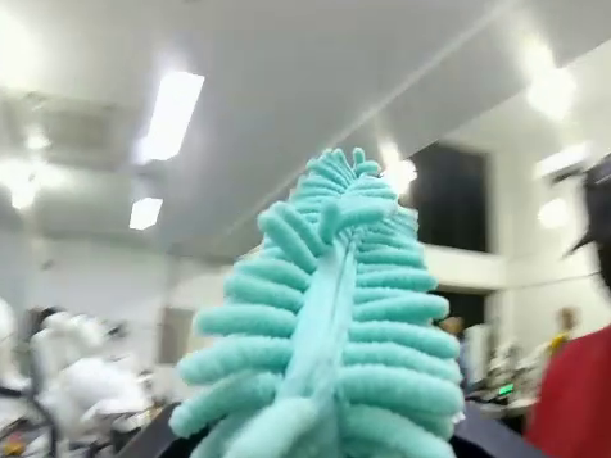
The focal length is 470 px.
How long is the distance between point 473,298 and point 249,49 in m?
6.251

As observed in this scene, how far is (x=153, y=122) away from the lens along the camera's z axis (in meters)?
2.652

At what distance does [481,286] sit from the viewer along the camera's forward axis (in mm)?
7162

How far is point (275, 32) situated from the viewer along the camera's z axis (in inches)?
72.53

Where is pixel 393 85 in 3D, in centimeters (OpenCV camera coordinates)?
(42.6, -70.0, 214.6)

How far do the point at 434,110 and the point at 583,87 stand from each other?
5.091 m

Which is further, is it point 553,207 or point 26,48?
point 553,207

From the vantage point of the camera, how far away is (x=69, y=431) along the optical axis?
2.387ft

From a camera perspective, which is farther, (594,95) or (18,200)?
(594,95)

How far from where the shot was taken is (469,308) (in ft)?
23.156

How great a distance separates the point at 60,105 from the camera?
244.3cm

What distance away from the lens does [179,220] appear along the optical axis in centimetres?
467.1

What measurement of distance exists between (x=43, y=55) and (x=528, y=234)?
21.890 feet

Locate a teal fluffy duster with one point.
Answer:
(321, 341)

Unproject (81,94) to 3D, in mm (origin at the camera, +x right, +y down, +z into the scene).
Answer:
(-1268, -758, 2323)

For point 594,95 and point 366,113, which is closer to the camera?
point 366,113

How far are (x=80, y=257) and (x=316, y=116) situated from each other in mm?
4337

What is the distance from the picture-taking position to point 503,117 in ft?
22.198
